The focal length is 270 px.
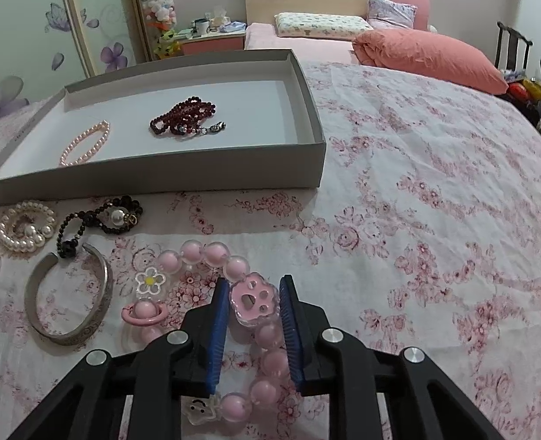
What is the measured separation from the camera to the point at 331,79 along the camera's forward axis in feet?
0.96

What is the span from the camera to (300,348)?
0.08m

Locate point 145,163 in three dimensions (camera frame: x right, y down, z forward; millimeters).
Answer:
(-75, -34, 148)

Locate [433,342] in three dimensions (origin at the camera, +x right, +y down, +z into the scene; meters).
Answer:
(0.082, 0.061, 0.107)

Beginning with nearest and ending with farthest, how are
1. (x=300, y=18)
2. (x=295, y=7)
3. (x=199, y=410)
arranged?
(x=199, y=410) < (x=300, y=18) < (x=295, y=7)

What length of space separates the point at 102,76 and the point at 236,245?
32.0cm

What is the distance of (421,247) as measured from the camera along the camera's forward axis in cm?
14.3

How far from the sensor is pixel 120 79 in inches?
11.10

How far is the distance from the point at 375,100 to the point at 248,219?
0.21m

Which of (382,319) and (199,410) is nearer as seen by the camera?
(199,410)

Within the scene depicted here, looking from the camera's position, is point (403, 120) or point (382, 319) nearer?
point (382, 319)

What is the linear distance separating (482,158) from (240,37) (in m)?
1.83

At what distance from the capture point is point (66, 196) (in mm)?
168

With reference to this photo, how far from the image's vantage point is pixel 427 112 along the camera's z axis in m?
0.25

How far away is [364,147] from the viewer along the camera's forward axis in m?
0.20

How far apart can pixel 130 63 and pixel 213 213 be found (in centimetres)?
214.3

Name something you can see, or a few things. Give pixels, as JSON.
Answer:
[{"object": "pink bead bracelet", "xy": [216, 253]}]

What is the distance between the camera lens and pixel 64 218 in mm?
160
